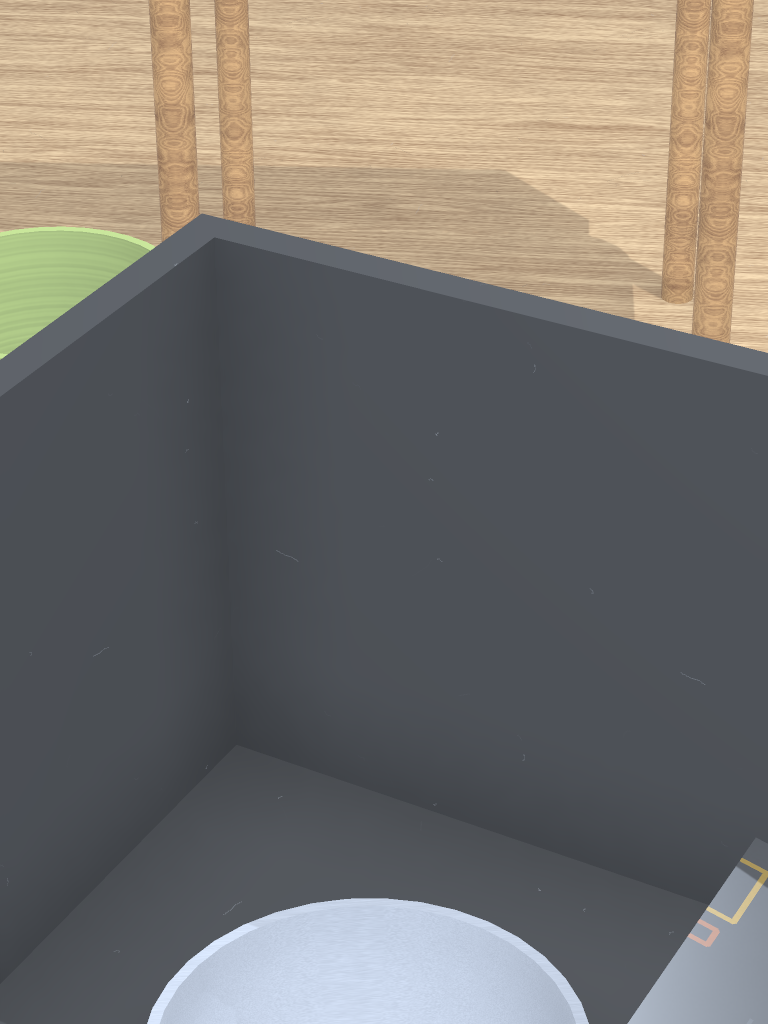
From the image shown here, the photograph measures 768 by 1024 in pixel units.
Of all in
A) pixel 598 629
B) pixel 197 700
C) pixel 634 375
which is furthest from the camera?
pixel 197 700

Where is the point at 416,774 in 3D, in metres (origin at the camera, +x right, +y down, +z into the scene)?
(0.009, 0.075, 0.777)

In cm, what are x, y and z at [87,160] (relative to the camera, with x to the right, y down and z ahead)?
(-28.5, -33.7, 261.9)

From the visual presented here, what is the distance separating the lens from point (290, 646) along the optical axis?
0.777 m

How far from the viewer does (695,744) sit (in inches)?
28.37

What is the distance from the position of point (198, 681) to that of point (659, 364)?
0.182 metres

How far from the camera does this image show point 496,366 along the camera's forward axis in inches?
27.30

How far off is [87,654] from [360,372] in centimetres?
10.3

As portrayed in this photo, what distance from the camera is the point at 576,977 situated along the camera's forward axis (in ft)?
2.366

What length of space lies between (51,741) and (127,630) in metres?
0.039

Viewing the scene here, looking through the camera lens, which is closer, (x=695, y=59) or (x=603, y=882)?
(x=603, y=882)

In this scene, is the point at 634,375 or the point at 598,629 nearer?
the point at 634,375

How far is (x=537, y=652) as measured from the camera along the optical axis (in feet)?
2.403

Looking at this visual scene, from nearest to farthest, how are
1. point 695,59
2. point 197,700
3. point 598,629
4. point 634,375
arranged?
point 634,375, point 598,629, point 197,700, point 695,59

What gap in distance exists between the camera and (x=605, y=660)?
722mm

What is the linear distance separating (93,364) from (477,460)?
0.341 ft

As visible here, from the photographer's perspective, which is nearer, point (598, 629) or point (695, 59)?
point (598, 629)

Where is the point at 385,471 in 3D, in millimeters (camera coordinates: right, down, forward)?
(0, -11, 729)

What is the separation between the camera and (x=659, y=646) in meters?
0.711

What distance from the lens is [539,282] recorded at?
239.9 cm

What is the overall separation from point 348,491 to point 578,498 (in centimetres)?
7.1

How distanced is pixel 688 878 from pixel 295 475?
0.504 feet

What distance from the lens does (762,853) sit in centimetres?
64.4
